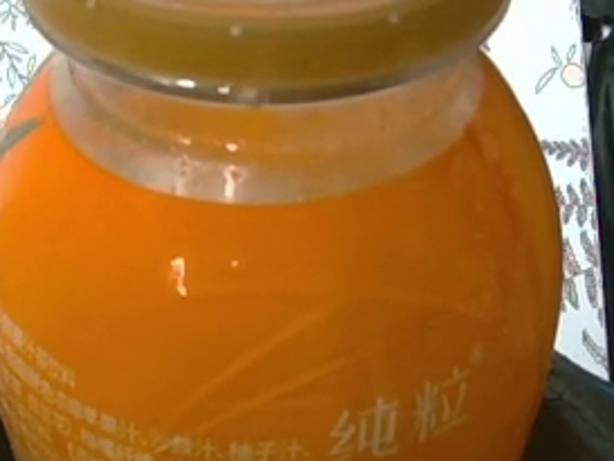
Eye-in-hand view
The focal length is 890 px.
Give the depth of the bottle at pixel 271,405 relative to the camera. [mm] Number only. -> 70
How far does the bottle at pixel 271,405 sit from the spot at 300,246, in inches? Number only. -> 0.5
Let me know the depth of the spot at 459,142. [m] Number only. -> 0.075
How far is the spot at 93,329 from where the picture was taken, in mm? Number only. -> 71
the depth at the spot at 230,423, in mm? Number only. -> 71
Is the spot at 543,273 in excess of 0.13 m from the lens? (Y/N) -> N.
